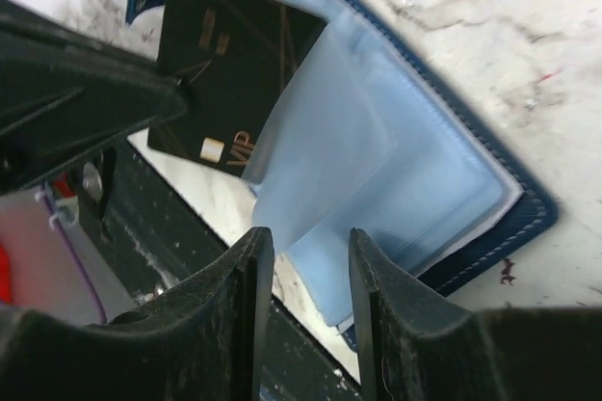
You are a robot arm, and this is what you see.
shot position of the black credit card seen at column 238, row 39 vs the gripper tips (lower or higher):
Higher.
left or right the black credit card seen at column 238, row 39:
Left.
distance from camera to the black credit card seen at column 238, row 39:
14.9 cm.
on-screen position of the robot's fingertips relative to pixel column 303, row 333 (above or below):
Above.
